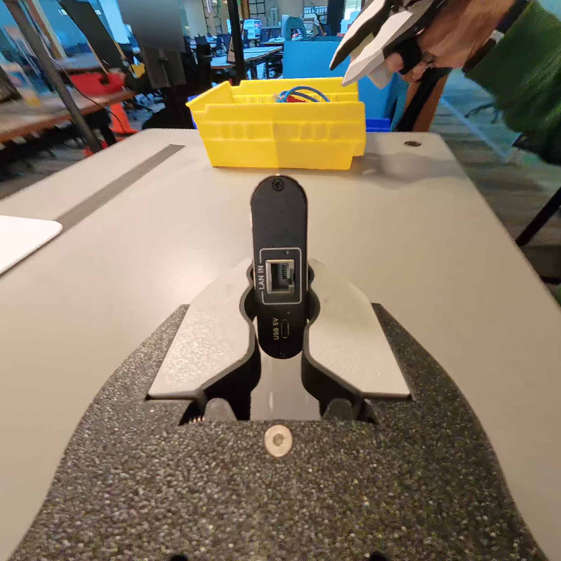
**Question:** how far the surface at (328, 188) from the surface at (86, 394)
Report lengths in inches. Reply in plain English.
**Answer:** As the crow flies, the surface at (328, 188) to the surface at (86, 394) is 15.2 inches.

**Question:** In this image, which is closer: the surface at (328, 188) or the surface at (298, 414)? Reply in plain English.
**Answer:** Of the surface at (328, 188) and the surface at (298, 414), the camera is closer to the surface at (298, 414).

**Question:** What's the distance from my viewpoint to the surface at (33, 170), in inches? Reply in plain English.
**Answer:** From the look of it, the surface at (33, 170) is 112.5 inches from the camera.

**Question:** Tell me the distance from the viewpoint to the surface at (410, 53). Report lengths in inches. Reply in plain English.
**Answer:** The surface at (410, 53) lies at roughly 11.7 inches from the camera.

